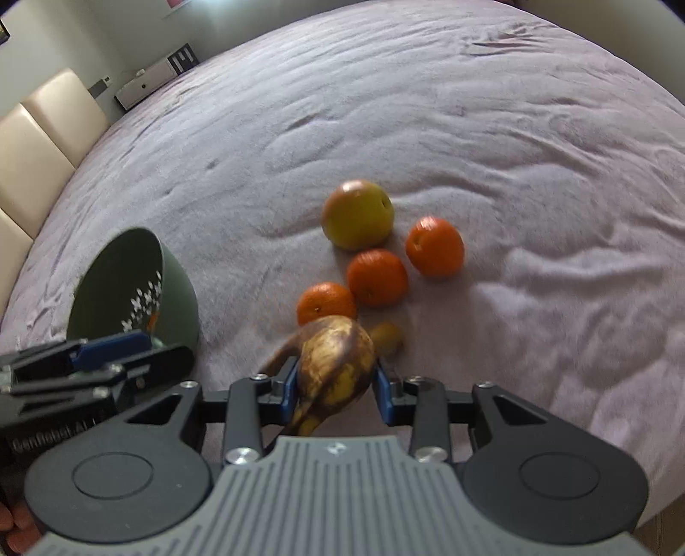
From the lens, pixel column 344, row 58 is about 0.592 metres away.
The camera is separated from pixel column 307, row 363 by 0.121 metres.
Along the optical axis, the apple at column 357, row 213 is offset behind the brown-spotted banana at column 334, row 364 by 0.148 metres.
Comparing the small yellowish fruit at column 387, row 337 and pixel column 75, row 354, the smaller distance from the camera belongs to pixel column 75, row 354.
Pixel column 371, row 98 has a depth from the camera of 0.439 metres.
